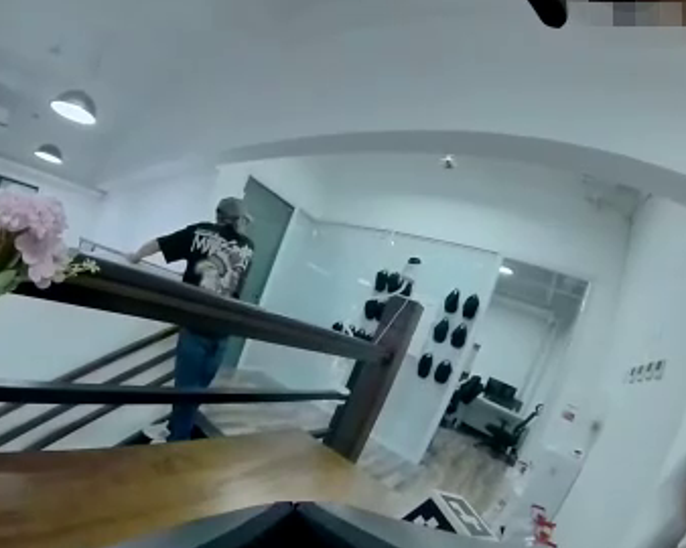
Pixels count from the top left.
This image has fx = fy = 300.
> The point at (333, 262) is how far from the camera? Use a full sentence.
The point at (333, 262) has a depth from the camera of 4024 mm.
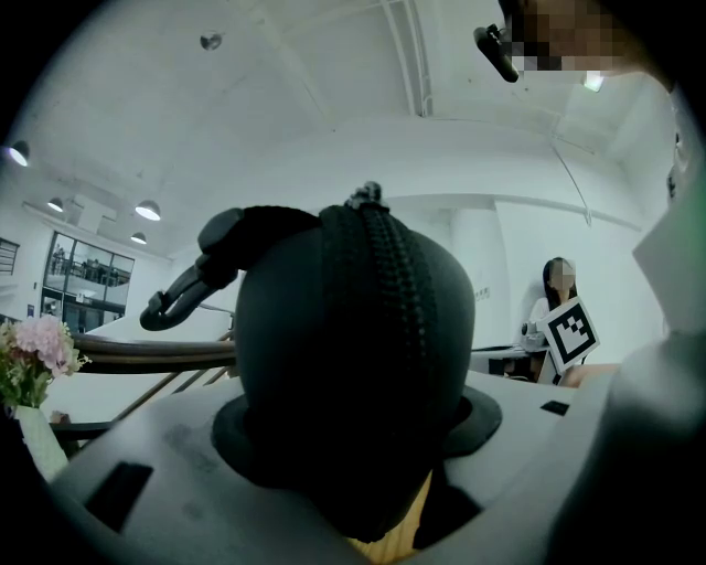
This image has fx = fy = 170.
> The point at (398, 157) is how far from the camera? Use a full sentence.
The point at (398, 157) has a depth from the camera of 1359 mm.
